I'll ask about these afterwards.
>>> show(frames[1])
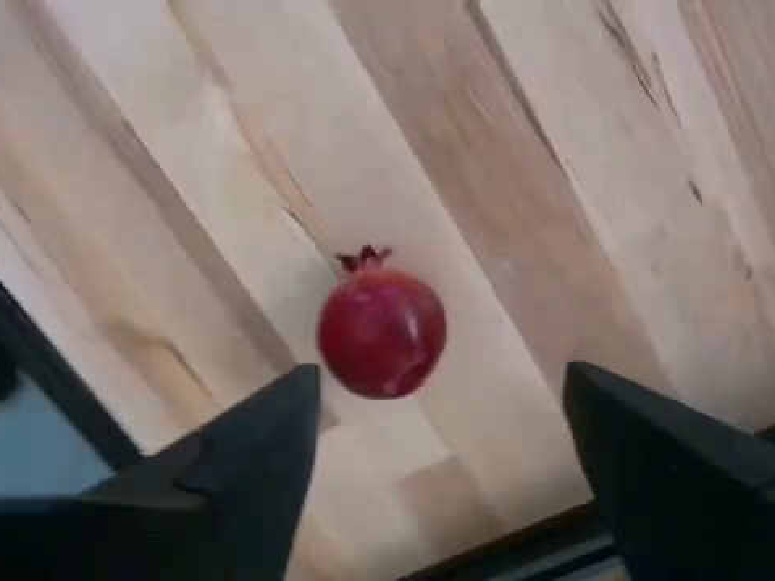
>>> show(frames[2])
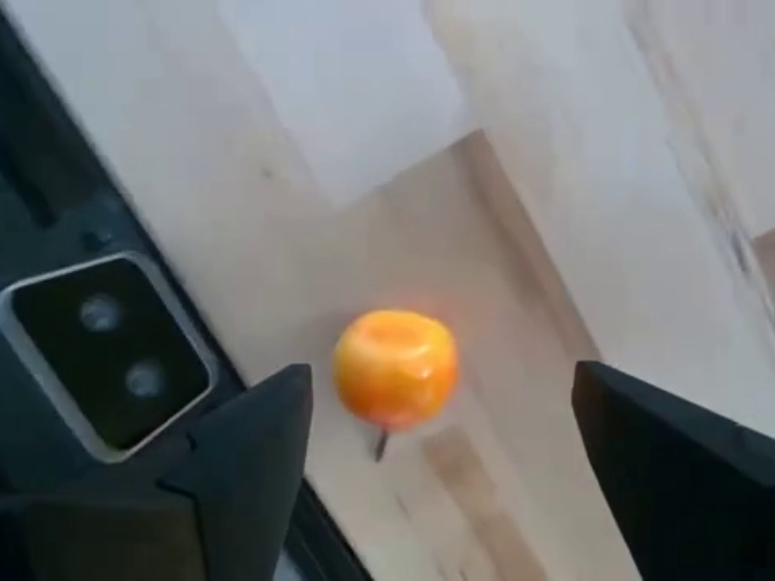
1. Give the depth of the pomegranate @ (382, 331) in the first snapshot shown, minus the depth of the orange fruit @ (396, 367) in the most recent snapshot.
5.9 centimeters
